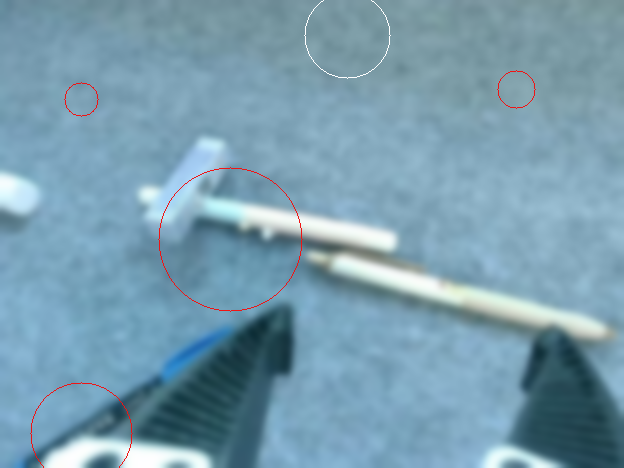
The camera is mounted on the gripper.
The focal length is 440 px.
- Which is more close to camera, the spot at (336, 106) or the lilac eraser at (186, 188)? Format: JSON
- {"answer": "lilac eraser at (186, 188)"}
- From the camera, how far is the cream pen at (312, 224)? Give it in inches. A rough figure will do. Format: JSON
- {"answer_in": 9}
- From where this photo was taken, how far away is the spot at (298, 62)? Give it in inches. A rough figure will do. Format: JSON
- {"answer_in": 10}
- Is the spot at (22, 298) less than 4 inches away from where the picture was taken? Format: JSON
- {"answer": false}
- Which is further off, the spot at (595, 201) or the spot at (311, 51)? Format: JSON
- {"answer": "spot at (311, 51)"}
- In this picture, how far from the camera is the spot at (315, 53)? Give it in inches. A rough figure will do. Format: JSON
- {"answer_in": 10}
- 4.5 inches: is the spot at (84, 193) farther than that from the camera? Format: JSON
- {"answer": true}
